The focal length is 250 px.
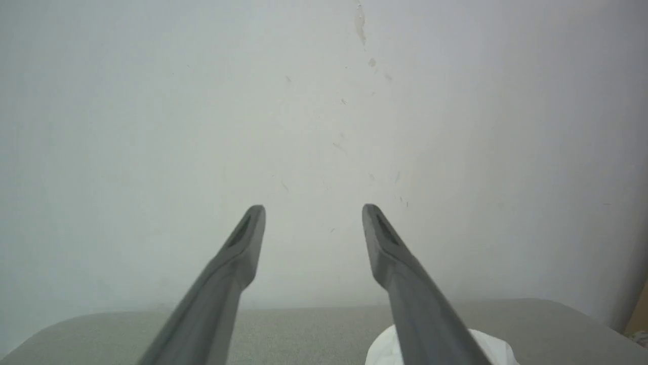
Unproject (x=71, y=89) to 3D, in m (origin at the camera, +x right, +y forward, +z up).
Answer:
(-0.484, 0.456, 0.170)

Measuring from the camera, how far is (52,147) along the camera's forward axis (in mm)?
468

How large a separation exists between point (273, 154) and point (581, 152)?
796 mm

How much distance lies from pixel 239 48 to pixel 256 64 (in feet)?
0.142

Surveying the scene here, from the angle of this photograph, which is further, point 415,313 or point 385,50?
point 385,50

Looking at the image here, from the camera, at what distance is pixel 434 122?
1.840ft

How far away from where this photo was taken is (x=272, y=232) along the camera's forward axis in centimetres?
55.3

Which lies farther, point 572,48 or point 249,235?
point 572,48

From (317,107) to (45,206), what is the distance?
1.954 feet

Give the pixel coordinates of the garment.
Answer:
(382, 353)

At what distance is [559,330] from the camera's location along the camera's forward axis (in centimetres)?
45.3

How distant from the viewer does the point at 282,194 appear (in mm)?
543

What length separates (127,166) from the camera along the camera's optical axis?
0.494 meters

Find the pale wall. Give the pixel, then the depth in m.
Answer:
[152,101], 0.481 m

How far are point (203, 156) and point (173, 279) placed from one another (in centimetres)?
28.2

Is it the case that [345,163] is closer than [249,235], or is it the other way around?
[249,235]

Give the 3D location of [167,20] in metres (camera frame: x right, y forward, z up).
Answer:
(-0.297, 0.465, 0.303)

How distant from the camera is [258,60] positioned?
0.497m

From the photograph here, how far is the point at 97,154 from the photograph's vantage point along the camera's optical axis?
1.582ft
